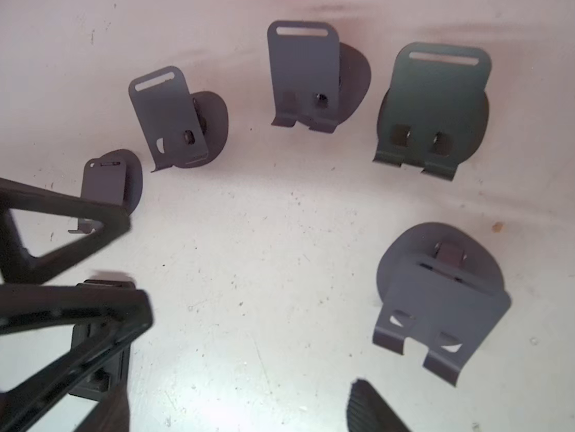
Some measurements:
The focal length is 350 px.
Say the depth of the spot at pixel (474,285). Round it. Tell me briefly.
The estimated depth of the spot at pixel (474,285) from the camera is 22 cm.
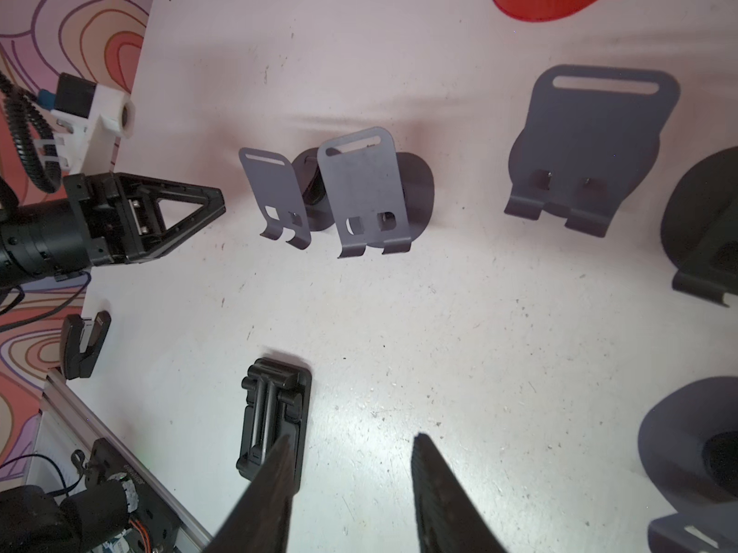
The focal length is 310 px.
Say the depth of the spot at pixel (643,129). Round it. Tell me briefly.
The estimated depth of the spot at pixel (643,129) from the camera is 16 cm.
